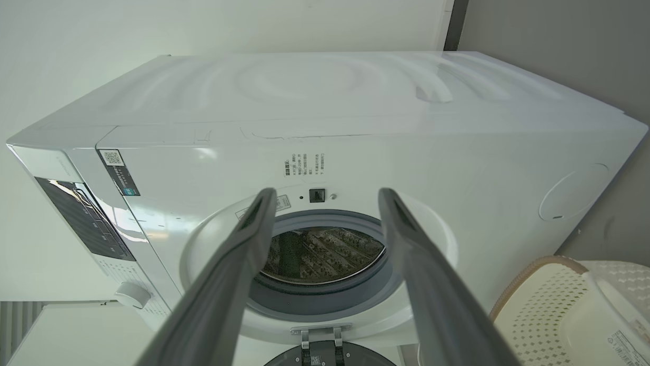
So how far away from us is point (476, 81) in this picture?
19.7 inches.

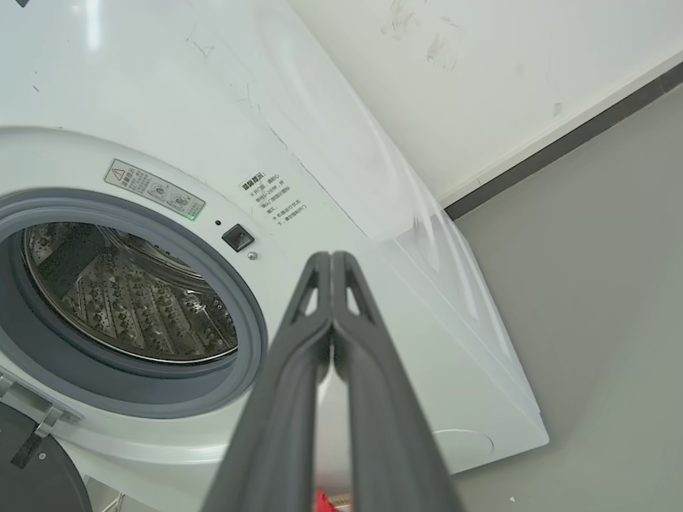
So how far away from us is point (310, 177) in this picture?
12.1 inches.

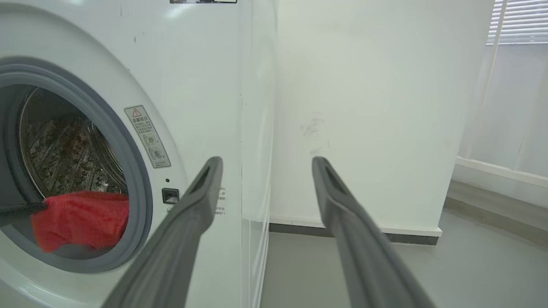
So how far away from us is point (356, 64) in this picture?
31.2 inches.

